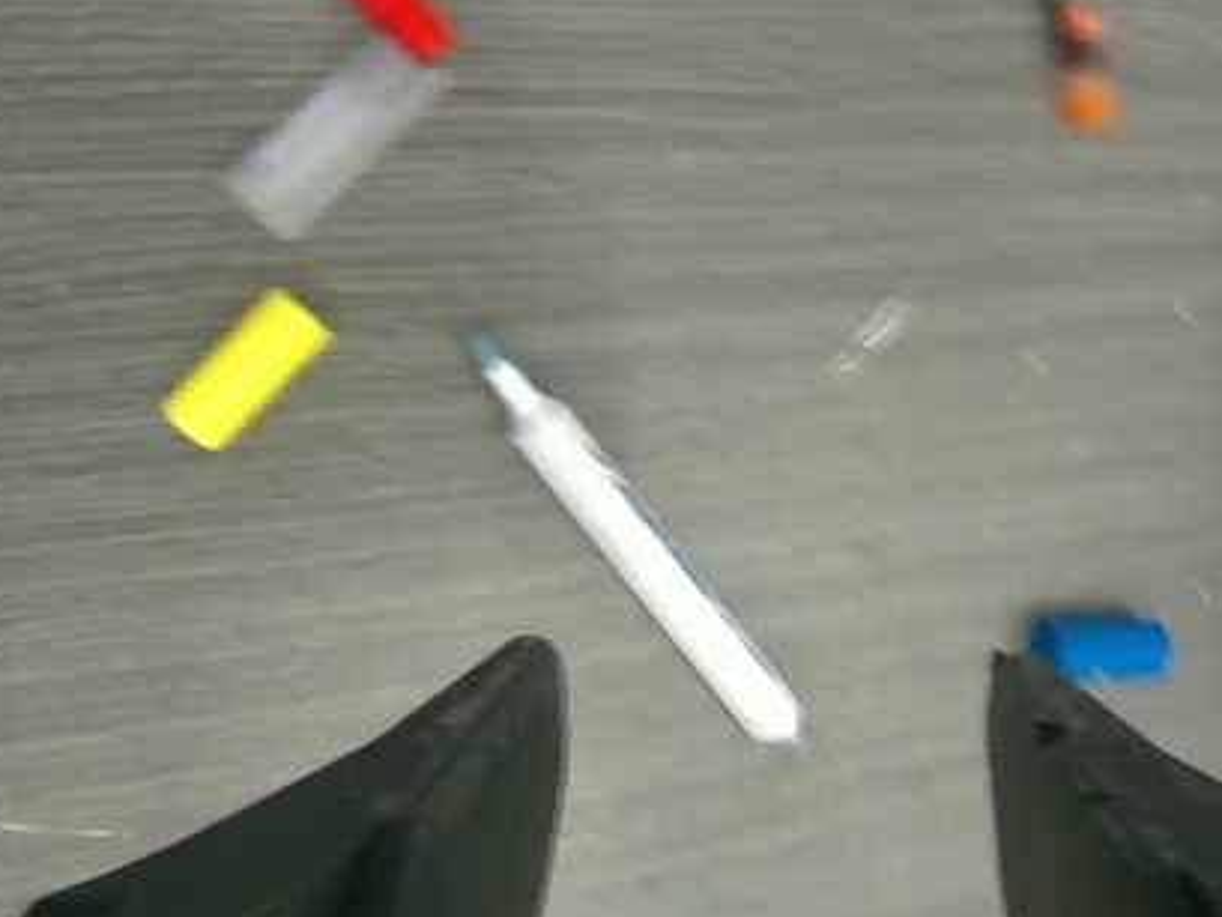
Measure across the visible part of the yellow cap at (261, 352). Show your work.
Real size: about 3.1 cm
Opposite edges: (184, 430), (306, 308)
Size in pixels = sqrt((306 - 184)^2 + (430 - 308)^2) = 173 px
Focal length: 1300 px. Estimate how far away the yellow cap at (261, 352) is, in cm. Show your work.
Distance = focal length * real size / size in pixels = 1300 * 3.1 / 173 = 23.3 cm
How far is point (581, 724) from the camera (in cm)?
27.4
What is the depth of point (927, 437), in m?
0.292
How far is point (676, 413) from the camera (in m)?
0.270
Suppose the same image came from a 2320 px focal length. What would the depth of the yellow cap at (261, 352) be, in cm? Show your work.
Distance = focal length * real size / size in pixels = 2320 * 3.1 / 173 = 41.6 cm
